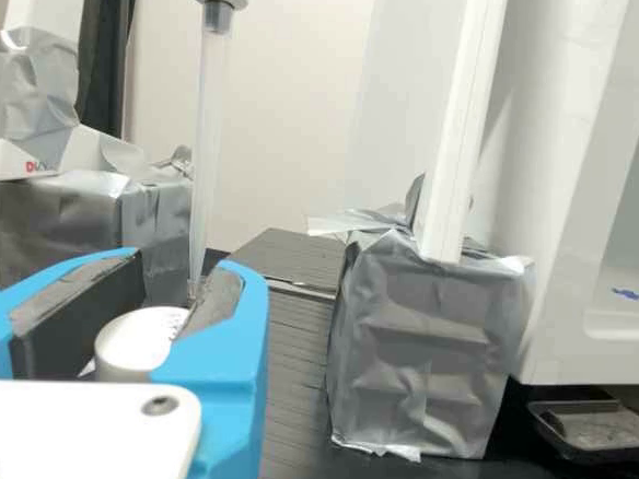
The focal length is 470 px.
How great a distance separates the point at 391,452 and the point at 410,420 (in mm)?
21

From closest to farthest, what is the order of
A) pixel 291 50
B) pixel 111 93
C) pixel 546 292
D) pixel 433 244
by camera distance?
pixel 433 244 → pixel 546 292 → pixel 291 50 → pixel 111 93

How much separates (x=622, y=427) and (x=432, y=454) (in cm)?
11.4

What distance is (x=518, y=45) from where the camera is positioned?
0.298 m

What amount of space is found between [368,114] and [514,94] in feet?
0.640

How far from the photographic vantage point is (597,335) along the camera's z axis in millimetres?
286

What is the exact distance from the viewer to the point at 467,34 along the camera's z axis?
240 millimetres

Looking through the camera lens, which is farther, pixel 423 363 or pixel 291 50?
pixel 291 50

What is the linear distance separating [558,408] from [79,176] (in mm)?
316

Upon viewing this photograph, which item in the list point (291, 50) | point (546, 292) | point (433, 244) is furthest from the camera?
point (291, 50)

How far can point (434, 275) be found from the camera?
9.72 inches

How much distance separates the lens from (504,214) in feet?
0.985

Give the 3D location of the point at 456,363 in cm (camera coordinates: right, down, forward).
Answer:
(7.4, 6.7, 25.9)

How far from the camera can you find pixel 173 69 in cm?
108.2

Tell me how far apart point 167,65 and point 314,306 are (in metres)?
0.850

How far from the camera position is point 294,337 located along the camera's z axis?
387 mm

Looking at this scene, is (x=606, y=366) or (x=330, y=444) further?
(x=606, y=366)

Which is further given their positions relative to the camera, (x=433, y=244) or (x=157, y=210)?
(x=157, y=210)

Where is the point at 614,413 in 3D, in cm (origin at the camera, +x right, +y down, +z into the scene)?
(17.9, 10.6, 29.8)

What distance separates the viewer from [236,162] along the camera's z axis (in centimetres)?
106.9

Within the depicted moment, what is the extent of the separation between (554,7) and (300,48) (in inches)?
31.16

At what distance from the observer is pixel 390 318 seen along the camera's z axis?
0.253 metres

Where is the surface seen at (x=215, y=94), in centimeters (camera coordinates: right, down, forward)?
(-5.8, -8.1, 26.5)
